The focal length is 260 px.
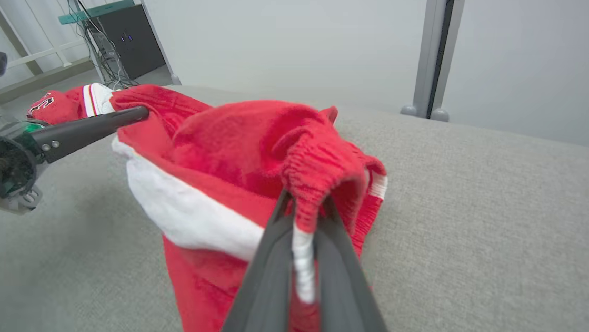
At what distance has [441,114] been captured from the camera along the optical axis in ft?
1.892

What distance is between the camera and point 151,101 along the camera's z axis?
247 mm

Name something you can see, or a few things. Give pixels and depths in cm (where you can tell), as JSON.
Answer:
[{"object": "dark cabinet", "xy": [128, 40], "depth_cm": 188.4}, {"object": "bunched elastic waistband", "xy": [315, 162]}]

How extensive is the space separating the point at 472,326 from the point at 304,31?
697mm

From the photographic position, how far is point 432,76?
56.1 centimetres

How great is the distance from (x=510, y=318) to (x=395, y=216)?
3.77 inches

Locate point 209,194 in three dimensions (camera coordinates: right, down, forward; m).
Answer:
(-0.039, 0.013, 0.120)

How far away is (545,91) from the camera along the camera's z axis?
450mm

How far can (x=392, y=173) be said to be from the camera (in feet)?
0.823

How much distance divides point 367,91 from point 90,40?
80.60 inches

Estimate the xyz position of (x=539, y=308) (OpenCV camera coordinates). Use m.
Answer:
(0.148, 0.086, 0.140)

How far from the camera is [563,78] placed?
1.391 feet

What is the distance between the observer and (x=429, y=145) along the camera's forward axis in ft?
0.931

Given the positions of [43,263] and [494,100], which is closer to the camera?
[43,263]

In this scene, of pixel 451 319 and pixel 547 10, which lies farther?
pixel 547 10

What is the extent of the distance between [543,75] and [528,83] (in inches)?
1.00

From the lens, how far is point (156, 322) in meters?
0.177

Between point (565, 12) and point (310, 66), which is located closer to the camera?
point (565, 12)
